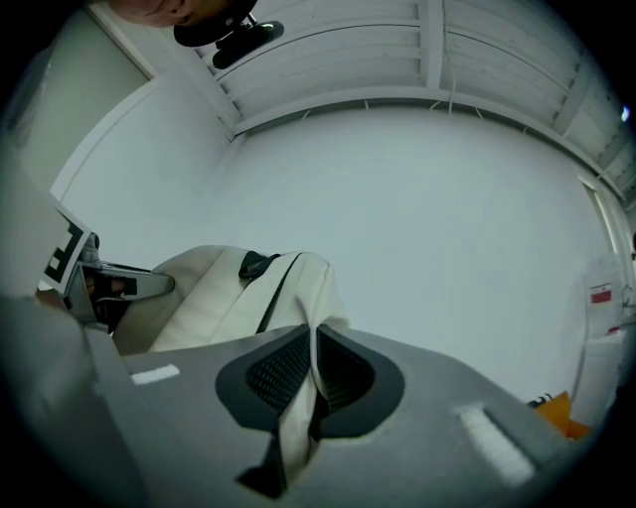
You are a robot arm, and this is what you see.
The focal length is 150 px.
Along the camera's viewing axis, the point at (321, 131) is 95 centimeters out.
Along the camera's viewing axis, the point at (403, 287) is 49 centimeters out.
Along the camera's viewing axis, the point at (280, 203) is 79 centimeters out.
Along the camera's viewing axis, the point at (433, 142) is 65 centimeters out.
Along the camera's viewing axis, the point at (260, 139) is 118 centimeters out.
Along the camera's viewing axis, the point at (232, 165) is 115 centimeters out.
